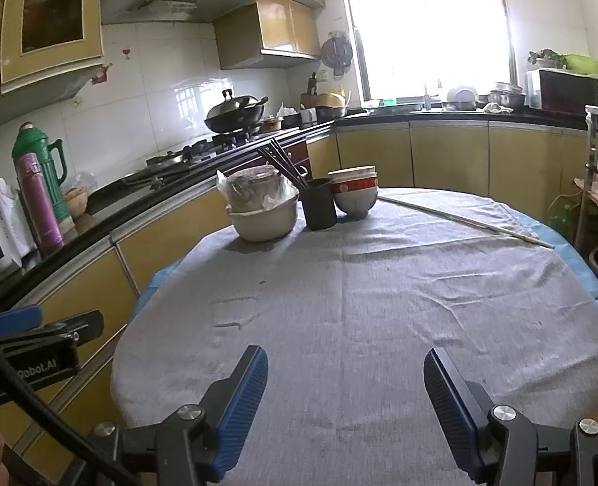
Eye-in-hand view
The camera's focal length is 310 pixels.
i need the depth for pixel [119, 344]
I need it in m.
0.462
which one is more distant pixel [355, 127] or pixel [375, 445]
pixel [355, 127]
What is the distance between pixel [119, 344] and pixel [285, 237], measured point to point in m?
0.425
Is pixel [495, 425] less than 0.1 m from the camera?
yes
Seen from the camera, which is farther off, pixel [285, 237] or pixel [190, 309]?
pixel [285, 237]
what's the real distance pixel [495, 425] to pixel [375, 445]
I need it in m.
0.225
